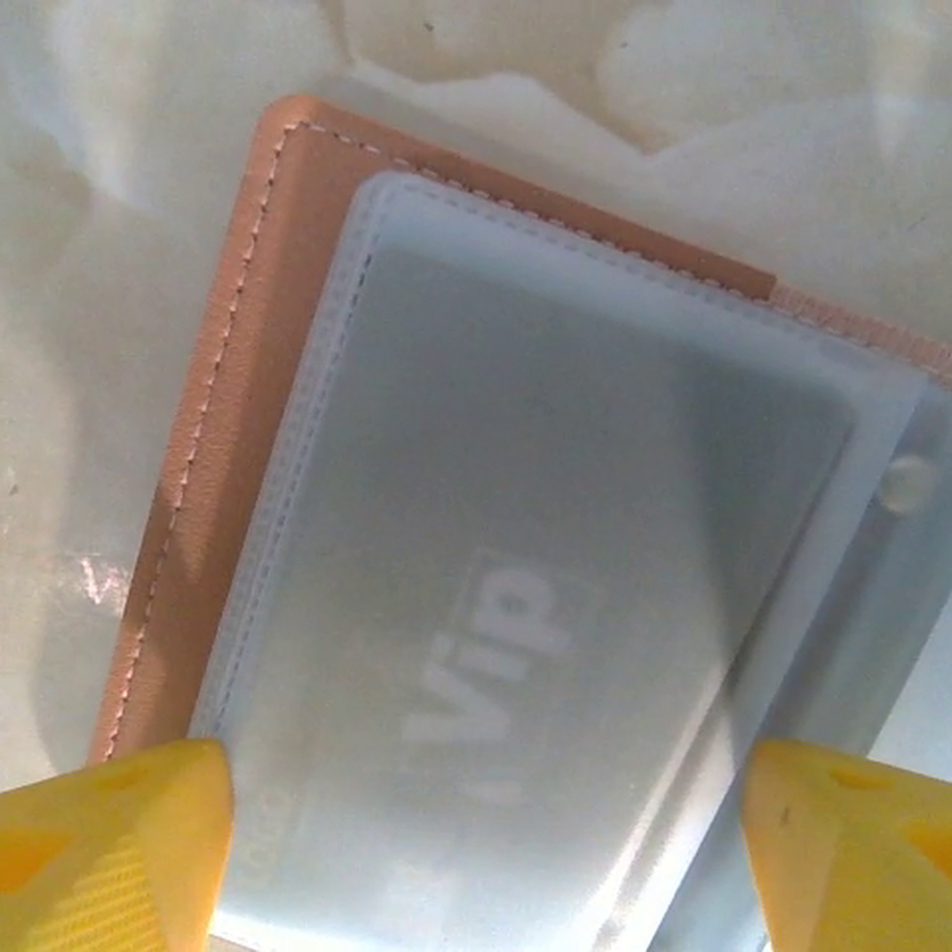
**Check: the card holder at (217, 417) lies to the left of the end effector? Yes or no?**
yes

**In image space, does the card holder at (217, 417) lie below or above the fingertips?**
above

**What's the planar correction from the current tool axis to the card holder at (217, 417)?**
left 1.3 in, up 1.5 in

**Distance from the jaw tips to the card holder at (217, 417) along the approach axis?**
0.7 in

